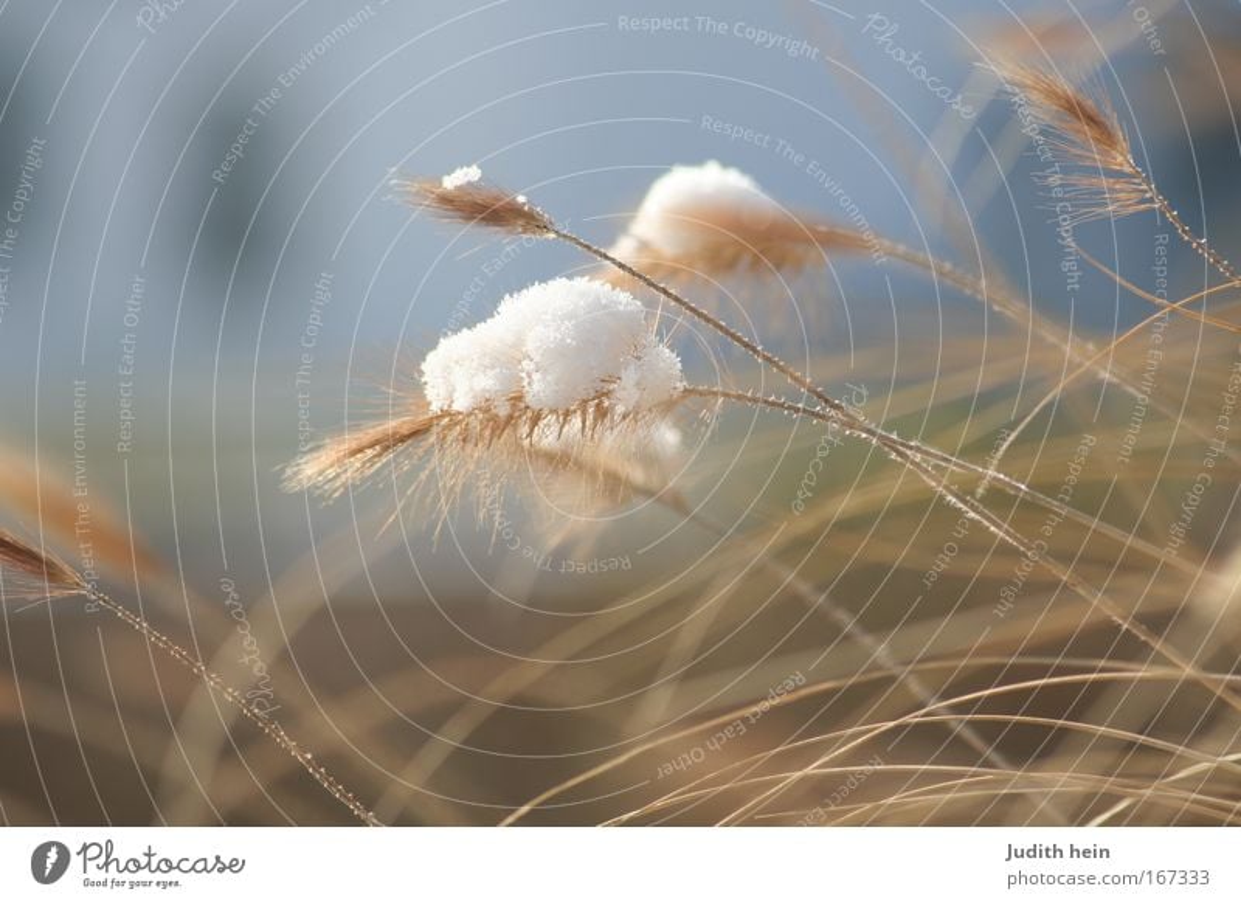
Looking at the snow-covered seed head at pixel [525, 394], how wide is it?

0.8 inches.

longest dimension the snow-covered seed head at pixel [525, 394]

1.9 inches.

